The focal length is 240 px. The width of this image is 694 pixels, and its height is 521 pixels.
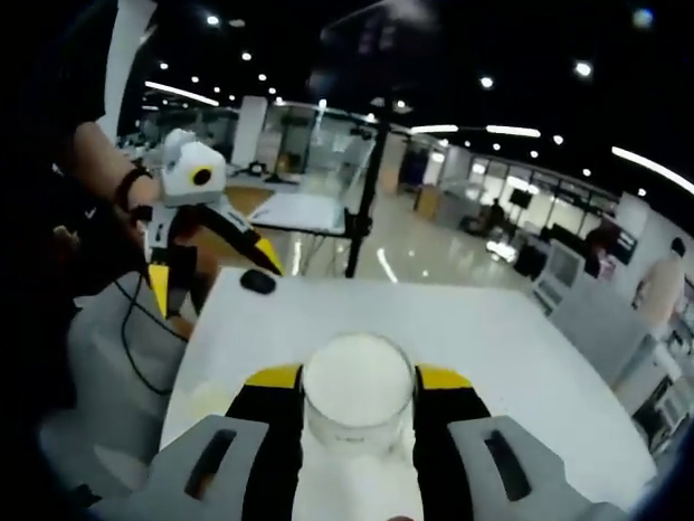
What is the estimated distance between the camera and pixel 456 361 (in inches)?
18.40

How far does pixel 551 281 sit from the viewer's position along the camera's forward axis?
1.53 m

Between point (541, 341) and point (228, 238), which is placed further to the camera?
point (541, 341)

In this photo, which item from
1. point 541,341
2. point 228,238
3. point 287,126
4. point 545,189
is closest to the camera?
point 228,238

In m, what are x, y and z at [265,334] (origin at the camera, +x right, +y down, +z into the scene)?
(-0.165, 0.149, 0.443)

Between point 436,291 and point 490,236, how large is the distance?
4.90m

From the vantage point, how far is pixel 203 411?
256 millimetres

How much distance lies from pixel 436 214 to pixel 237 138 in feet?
16.51

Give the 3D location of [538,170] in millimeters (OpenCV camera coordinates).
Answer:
(4257, -2049, 3770)

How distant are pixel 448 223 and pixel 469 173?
1583 mm

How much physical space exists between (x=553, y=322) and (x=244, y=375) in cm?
113.3

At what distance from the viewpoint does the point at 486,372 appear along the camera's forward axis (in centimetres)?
44.0

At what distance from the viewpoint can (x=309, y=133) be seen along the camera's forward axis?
511.6 centimetres

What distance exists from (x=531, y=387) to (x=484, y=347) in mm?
182

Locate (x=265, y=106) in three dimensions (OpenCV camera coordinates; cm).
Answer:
(-200.3, -371.2, 464.0)

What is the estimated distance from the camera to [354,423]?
0.08m

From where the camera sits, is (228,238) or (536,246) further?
(536,246)

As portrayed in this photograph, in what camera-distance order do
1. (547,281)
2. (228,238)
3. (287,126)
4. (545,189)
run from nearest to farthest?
(228,238), (547,281), (545,189), (287,126)

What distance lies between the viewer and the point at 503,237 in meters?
4.35

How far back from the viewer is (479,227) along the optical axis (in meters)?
4.70

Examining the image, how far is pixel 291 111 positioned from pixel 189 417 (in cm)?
607.1

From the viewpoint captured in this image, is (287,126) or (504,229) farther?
(287,126)

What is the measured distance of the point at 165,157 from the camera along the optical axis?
0.19 metres
